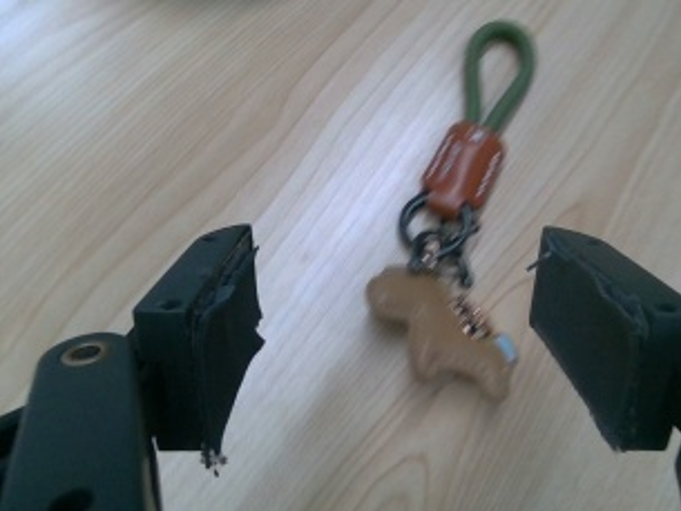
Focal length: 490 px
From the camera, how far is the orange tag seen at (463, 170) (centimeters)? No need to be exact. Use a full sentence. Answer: Measured from the camera, the orange tag seen at (463, 170) is 19 centimeters away.
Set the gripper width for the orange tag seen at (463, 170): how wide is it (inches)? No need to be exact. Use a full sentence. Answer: The width of the orange tag seen at (463, 170) is 1 inch.
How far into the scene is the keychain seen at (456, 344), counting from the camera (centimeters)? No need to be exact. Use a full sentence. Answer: From the lens, the keychain seen at (456, 344) is about 16 centimeters away.
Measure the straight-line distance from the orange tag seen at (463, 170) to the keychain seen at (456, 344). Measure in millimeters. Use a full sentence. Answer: Between the orange tag seen at (463, 170) and the keychain seen at (456, 344), the distance is 70 millimeters.
